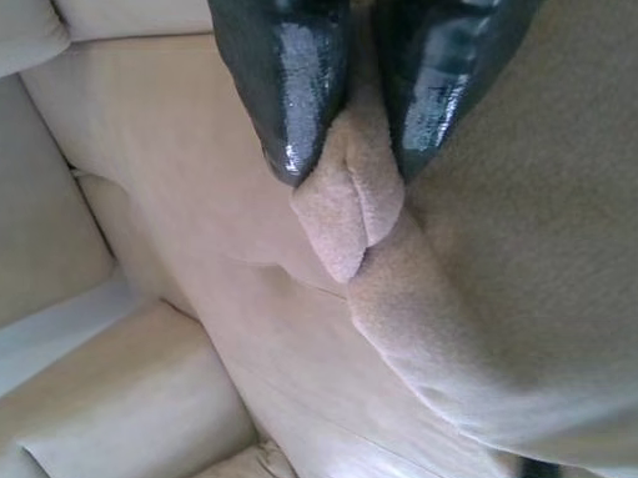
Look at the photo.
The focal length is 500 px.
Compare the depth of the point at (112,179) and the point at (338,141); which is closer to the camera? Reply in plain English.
Looking at the point at (112,179) and the point at (338,141), the camera sits closer to the point at (338,141).
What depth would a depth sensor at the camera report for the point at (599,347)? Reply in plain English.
The point at (599,347) has a depth from the camera of 11.9cm.
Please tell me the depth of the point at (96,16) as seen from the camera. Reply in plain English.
The point at (96,16) has a depth from the camera of 61.3cm.
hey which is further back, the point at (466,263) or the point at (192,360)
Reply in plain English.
Between the point at (466,263) and the point at (192,360), the object deeper in the scene is the point at (192,360).
